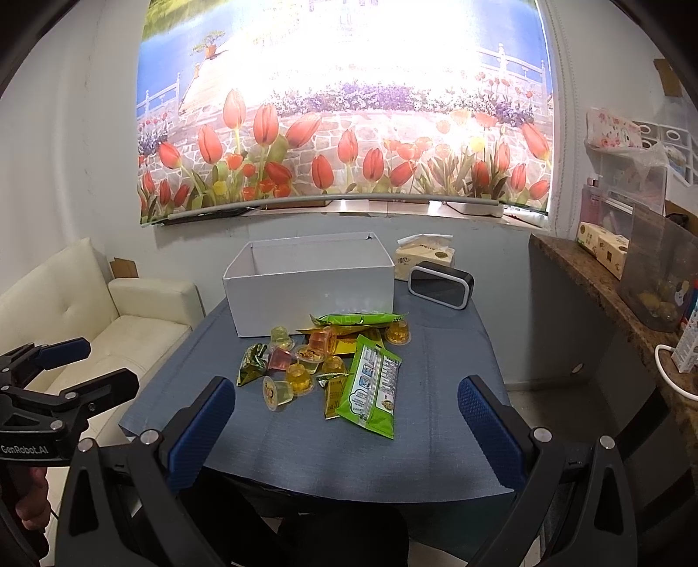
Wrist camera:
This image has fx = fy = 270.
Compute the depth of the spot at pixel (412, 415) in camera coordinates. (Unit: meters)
Somewhere near 0.32 meters.
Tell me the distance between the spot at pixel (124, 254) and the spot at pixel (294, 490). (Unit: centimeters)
135 centimeters or so.
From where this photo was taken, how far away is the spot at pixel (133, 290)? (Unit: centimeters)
The spot at pixel (133, 290) sits about 96 centimeters away.
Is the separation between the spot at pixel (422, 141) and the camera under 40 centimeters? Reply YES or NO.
NO
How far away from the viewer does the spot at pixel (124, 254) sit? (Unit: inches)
I'd estimate 39 inches.
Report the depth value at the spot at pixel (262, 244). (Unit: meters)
The spot at pixel (262, 244) sits about 0.59 meters away.
